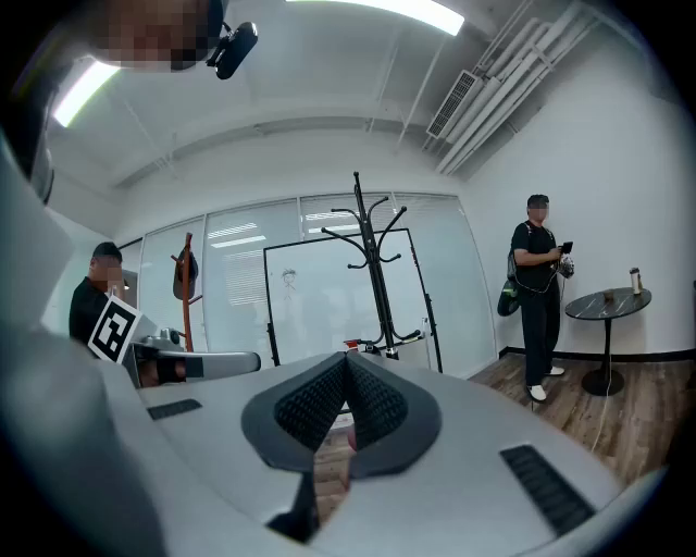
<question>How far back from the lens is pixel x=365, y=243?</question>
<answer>I'd estimate 65.8 centimeters.</answer>
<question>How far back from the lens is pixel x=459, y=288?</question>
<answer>162.5 centimeters from the camera.</answer>
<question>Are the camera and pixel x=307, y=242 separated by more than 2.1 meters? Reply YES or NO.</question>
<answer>NO</answer>
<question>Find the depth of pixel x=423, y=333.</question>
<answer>Around 109.1 centimeters.</answer>
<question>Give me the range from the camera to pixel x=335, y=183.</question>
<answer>Depth: 164.9 centimeters.</answer>
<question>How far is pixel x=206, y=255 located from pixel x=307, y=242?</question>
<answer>Roughly 114.9 centimeters in a straight line.</answer>
